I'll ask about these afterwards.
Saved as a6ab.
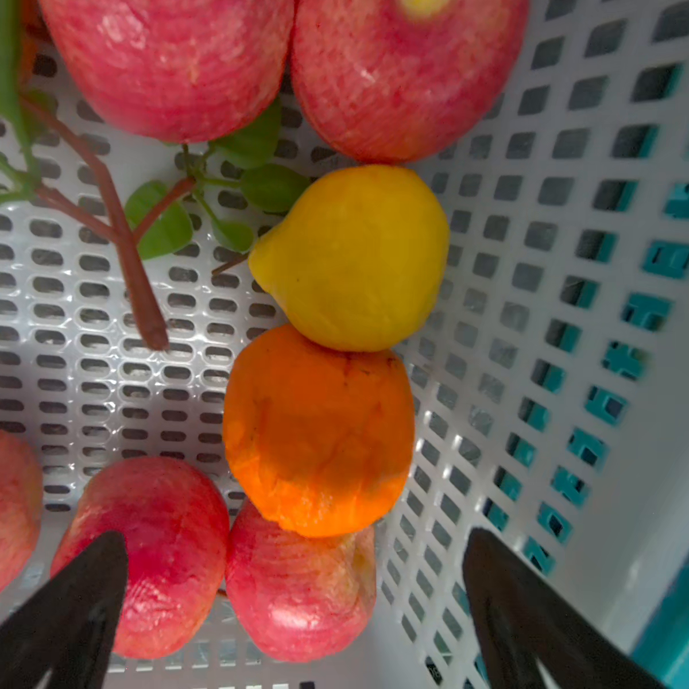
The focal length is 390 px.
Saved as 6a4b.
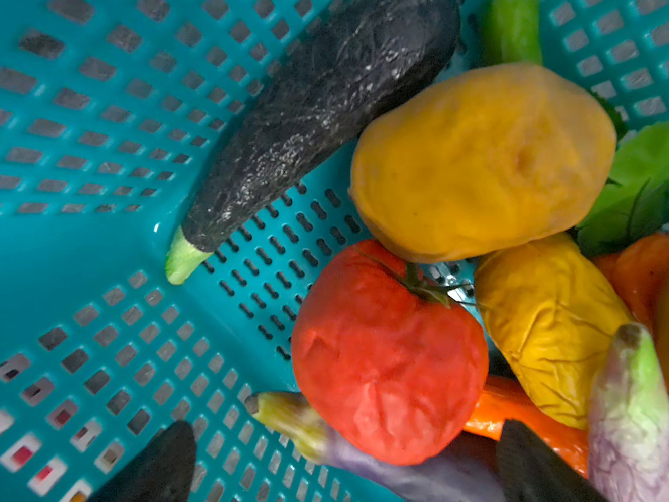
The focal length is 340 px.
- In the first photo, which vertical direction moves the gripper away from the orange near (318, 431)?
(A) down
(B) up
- A
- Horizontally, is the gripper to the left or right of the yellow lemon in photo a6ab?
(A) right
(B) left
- B
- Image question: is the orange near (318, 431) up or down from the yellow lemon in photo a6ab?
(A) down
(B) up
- A
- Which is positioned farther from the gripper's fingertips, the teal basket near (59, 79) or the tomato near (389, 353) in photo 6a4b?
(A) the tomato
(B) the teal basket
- B
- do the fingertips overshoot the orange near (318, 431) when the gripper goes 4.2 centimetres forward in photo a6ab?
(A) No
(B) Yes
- B
